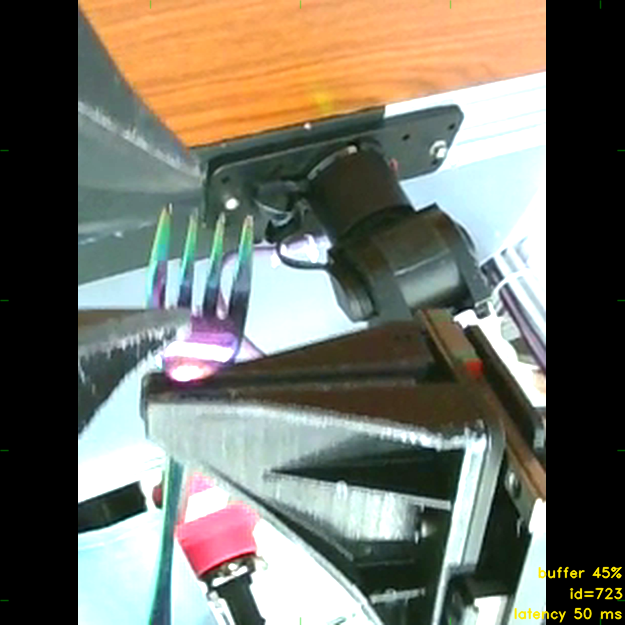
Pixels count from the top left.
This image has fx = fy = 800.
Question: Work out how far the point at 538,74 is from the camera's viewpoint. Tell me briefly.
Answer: The point at 538,74 sits about 60.2 cm away.

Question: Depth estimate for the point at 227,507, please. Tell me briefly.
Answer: Close to 119.4 cm.

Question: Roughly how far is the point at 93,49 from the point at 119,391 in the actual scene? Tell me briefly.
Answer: Looks like 67.7 cm.

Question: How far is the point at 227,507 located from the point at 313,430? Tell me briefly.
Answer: Around 103.4 cm.

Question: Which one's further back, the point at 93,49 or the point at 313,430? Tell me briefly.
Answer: The point at 313,430 is deeper.

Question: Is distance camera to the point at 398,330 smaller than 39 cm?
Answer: Yes

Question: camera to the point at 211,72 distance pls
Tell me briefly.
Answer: I'd say 44.7 cm.

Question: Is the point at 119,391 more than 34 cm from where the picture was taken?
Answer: Yes

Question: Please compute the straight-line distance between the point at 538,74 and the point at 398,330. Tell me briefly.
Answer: approx 44.1 cm

